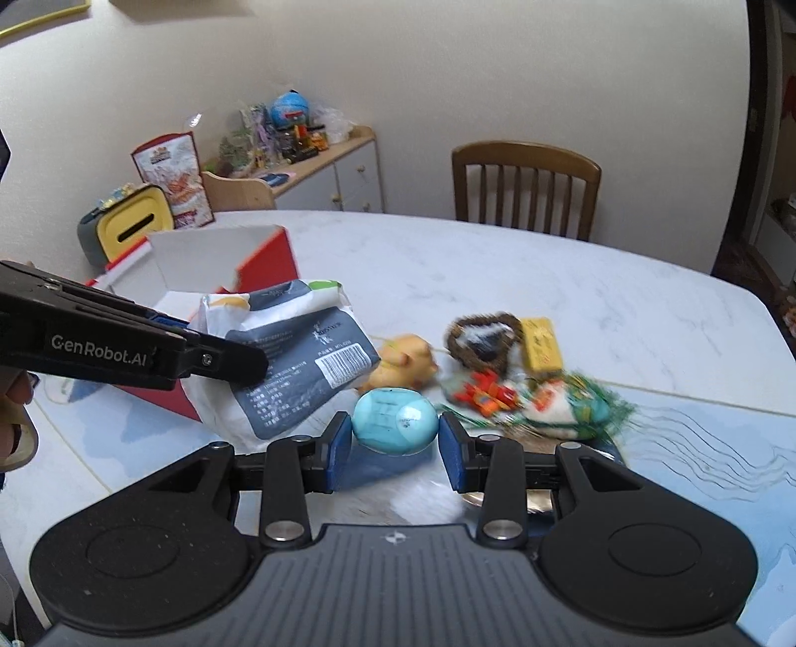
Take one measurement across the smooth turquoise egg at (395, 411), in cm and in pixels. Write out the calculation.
True size ≈ 2.7 cm
Edge pixels: (395, 387), (395, 455)
Size in the image = 455 - 387 = 68 px
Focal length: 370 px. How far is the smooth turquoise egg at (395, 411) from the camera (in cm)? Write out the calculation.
Distance = focal length * true size / size in the image = 370 * 2.7 / 68 = 14.7 cm
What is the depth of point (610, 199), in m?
1.00
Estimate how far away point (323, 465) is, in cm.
9.1
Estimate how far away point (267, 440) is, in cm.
17.3
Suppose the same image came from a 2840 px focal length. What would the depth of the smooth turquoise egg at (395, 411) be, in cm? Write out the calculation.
Distance = focal length * true size / size in the image = 2840 * 2.7 / 68 = 112.8 cm
